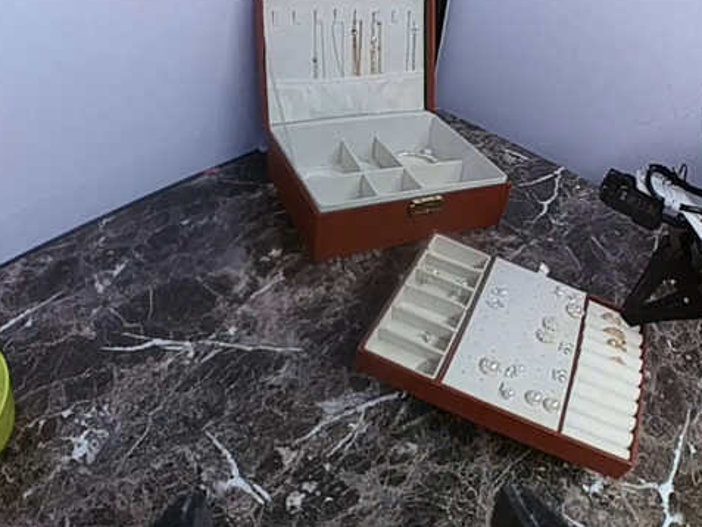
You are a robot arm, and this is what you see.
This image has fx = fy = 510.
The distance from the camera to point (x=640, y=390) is 33.2 cm.
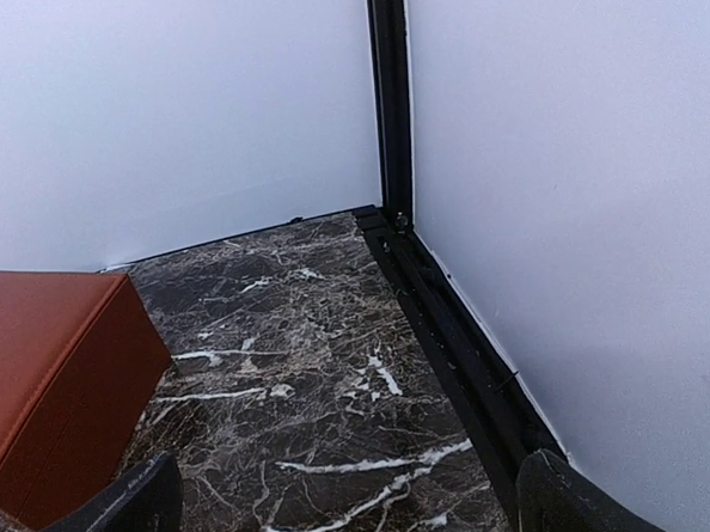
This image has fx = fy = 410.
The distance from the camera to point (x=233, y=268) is 38.9 cm.
